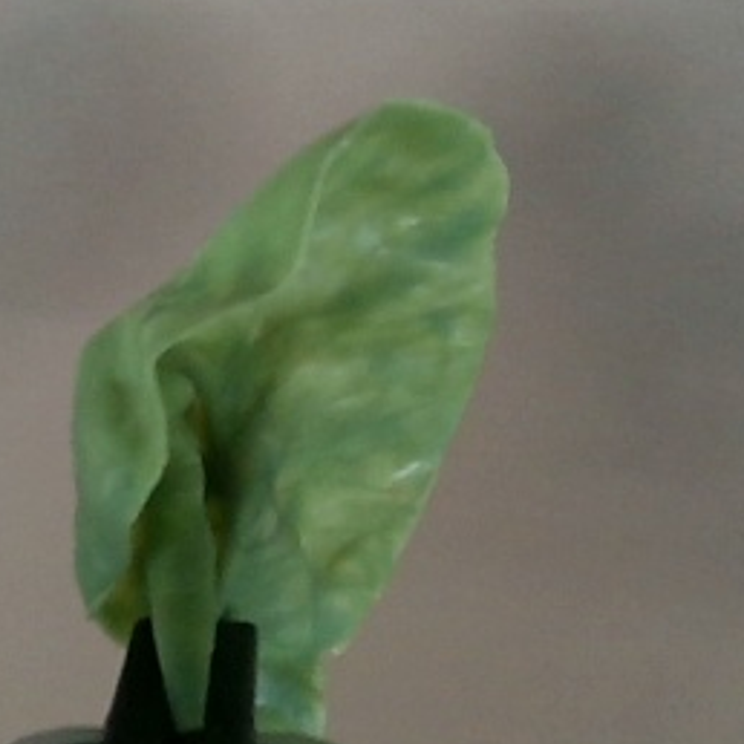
How far back from the lens is the lettuce at pixel column 295, row 387? No need to be exact. Answer: 158 mm
Wider than 100 mm? I mean the lettuce at pixel column 295, row 387. Answer: No
Measure longest side of the lettuce at pixel column 295, row 387. No need to be exact. Answer: 82 mm
